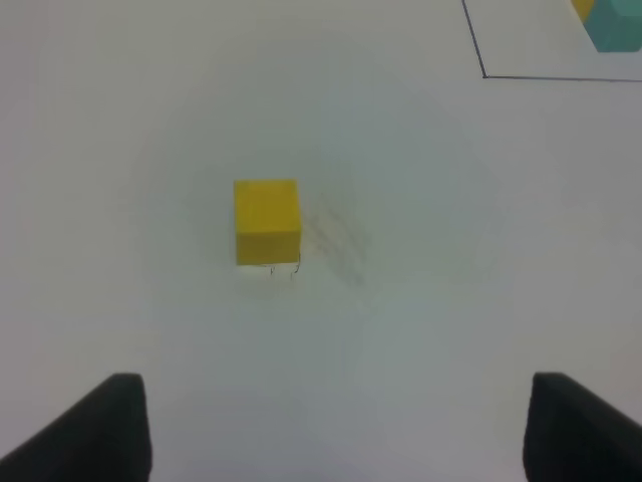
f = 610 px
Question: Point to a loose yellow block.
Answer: (268, 222)

